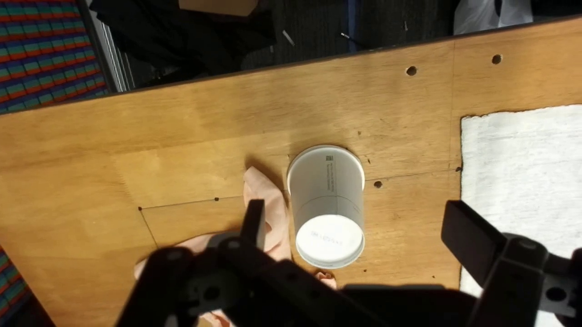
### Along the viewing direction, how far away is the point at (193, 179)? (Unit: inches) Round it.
approximately 16 inches

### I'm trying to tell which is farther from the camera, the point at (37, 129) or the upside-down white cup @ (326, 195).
the point at (37, 129)

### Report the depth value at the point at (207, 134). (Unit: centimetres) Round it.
approximately 38 centimetres

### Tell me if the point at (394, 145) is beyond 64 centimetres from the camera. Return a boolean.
false

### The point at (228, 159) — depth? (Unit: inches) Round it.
approximately 15 inches

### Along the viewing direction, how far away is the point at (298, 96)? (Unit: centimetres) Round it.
approximately 35 centimetres

